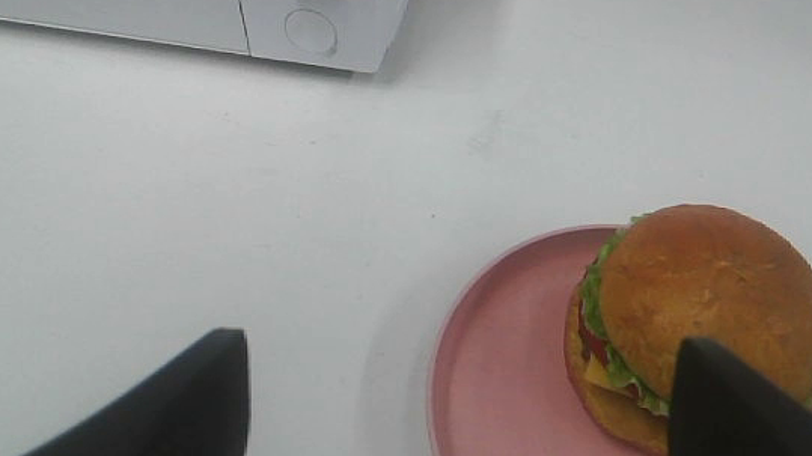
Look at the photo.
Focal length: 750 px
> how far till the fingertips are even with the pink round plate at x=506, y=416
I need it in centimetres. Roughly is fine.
Roughly 20 cm.
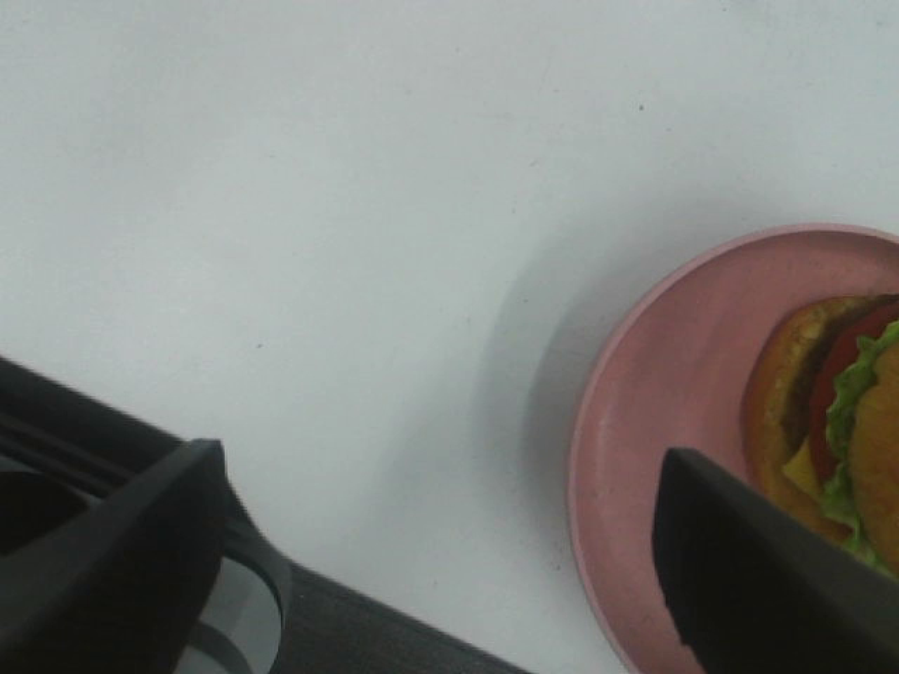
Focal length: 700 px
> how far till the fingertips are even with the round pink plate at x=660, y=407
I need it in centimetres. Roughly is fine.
Roughly 14 cm.
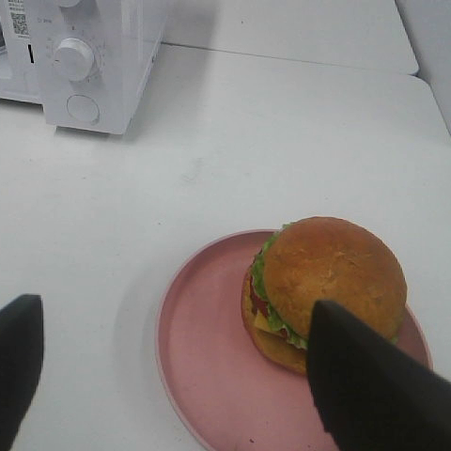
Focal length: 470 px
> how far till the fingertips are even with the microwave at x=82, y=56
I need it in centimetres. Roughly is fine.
Roughly 37 cm.
